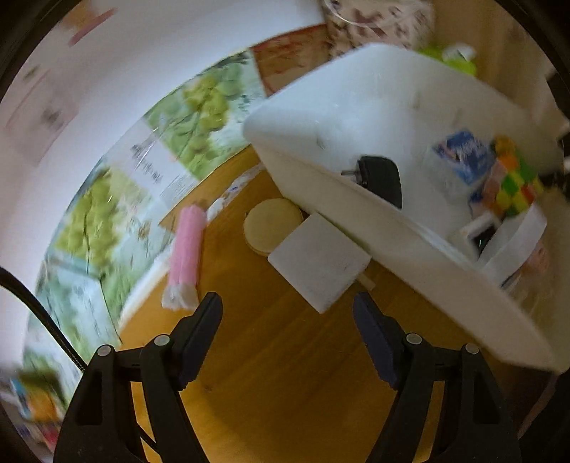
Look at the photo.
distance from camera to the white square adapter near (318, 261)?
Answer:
~15.2 centimetres
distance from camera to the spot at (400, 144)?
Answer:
~21.3 centimetres
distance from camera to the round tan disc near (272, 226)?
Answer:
~18.8 centimetres
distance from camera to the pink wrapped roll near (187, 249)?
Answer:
~19.1 centimetres
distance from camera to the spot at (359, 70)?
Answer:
~19.2 centimetres
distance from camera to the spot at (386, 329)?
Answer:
~7.6 centimetres
